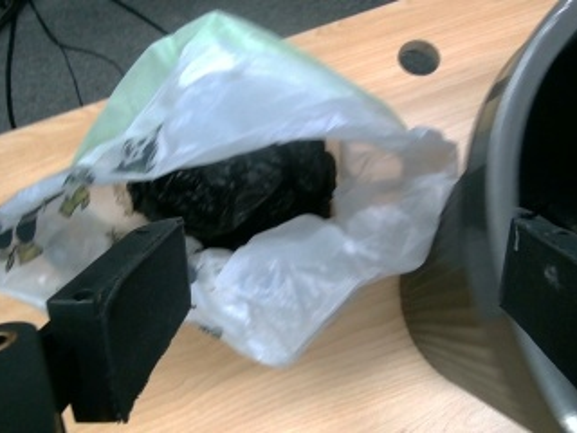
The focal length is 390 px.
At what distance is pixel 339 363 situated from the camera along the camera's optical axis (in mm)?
382

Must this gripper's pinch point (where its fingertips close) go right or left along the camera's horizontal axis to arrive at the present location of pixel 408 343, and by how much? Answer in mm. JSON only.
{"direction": "right", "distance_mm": 109}

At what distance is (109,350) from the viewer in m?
0.07

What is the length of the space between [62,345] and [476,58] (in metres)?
0.51

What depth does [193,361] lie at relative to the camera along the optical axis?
36.8 cm

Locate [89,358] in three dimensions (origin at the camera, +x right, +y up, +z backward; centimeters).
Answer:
(-3.3, -2.3, -6.6)

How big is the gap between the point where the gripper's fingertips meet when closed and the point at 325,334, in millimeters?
301

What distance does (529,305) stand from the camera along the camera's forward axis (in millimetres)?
85

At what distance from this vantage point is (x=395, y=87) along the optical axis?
0.43 metres

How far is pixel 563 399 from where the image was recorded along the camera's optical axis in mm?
115

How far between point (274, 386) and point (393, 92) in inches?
12.86

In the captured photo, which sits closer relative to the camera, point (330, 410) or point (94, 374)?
point (94, 374)

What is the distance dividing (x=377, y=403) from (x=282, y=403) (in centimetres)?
9.3

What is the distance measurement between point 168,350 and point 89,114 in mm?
280

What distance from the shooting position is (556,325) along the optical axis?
76 millimetres

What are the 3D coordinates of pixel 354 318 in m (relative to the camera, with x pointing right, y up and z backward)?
(0.068, -0.105, -0.401)

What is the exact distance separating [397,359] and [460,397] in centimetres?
7.2

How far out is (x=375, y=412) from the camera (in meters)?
0.37

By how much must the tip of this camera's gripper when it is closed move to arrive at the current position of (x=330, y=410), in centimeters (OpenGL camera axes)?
(2.5, -17.5, -25.2)

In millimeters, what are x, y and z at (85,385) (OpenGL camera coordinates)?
(-34, -28, -67)

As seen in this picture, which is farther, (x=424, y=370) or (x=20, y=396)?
(x=424, y=370)

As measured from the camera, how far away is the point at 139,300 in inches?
2.96

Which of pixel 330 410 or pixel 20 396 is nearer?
pixel 20 396

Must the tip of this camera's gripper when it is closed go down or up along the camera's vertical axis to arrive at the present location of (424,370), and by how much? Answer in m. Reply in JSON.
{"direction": "down", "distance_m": 0.149}

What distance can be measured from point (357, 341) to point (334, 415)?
0.07 meters
